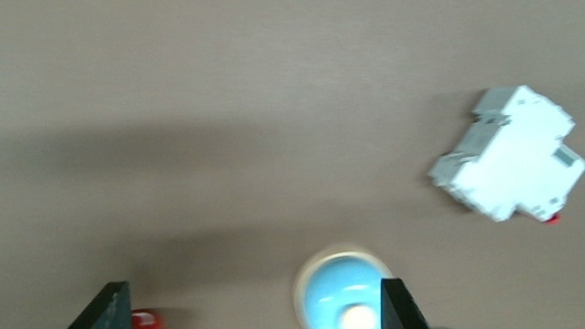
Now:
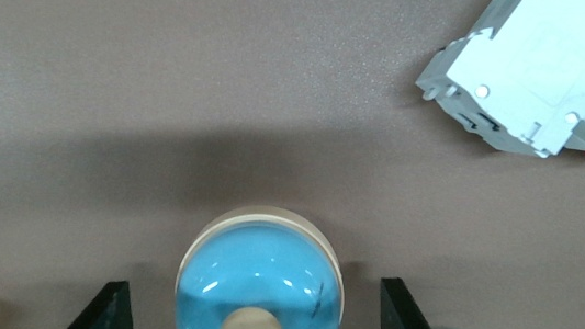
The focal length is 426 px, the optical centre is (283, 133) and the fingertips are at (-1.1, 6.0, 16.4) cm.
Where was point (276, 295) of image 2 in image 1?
[365, 297]
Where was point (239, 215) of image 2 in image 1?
[330, 252]
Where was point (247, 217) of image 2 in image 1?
[337, 254]
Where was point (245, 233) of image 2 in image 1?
[339, 263]
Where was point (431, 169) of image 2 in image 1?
[435, 221]
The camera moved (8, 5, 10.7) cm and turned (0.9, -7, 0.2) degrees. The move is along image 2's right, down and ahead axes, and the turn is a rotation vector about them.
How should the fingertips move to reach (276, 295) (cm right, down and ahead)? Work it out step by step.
Match in image 1: (365, 297)
Lens distortion: small
With the camera's turn undone = (365, 297) rotated by (-0.9, 7, -0.2) degrees = (422, 310)
Disparity in x = 422 − 276 = 146 px
Pixels from centre = 422 − 283 = 139 px
Depth = (focal length × move right − pixels from centre × move ahead) ÷ disparity = (426 × 8 − 139 × 10.7) ÷ 146 = (3408 − 1487.3) ÷ 146 = 1920.7 ÷ 146 = 13.2 cm
Right of the camera = (x − centre x) × depth ÷ focal length = (276 − 283) × 13.2 ÷ 426 = -0.2 cm
Down from the camera = (y − centre y) × depth ÷ focal length = (295 − 133) × 13.2 ÷ 426 = 5.0 cm
Offset = (right, down, depth) − fingertips = (-0.2, 5.0, 13.2) − (-1.1, 6.0, 16.4) = (0.9, -1.0, -3.2) cm
Between the fingers? maybe
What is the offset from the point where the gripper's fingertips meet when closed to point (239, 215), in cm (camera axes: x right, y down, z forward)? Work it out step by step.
Match in image 1: (330, 252)
Lens distortion: small
With the camera's turn undone = (330, 252) rotated by (-0.9, 7, -0.2) degrees = (384, 262)
Disparity in x = 384 − 239 = 145 px
Pixels from centre = 384 − 283 = 101 px
Depth = (focal length × move right − pixels from centre × move ahead) ÷ disparity = (426 × 8 − 101 × 10.7) ÷ 145 = (3408 − 1080.7) ÷ 145 = 2327.3 ÷ 145 = 16.1 cm
Right of the camera = (x − centre x) × depth ÷ focal length = (239 − 283) × 16.1 ÷ 426 = -1.7 cm
Down from the camera = (y − centre y) × depth ÷ focal length = (215 − 133) × 16.1 ÷ 426 = 3.1 cm
Offset = (right, down, depth) − fingertips = (-1.7, 3.1, 16.1) − (-1.1, 6.0, 16.4) = (-0.6, -2.9, -0.3) cm
Between the fingers? no
